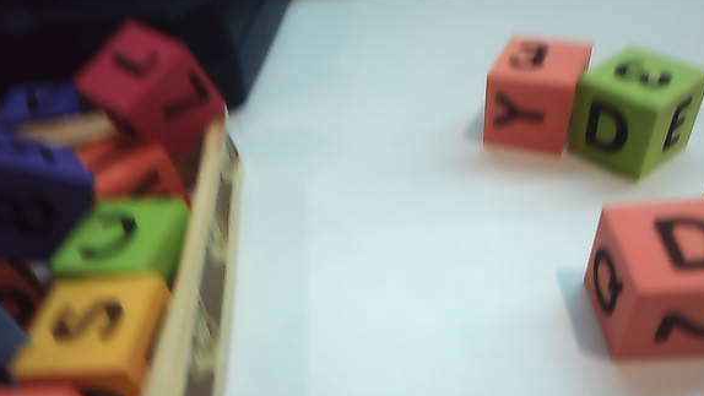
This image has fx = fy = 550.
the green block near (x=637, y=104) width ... 7.2 cm
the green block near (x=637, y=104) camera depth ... 29.9 cm
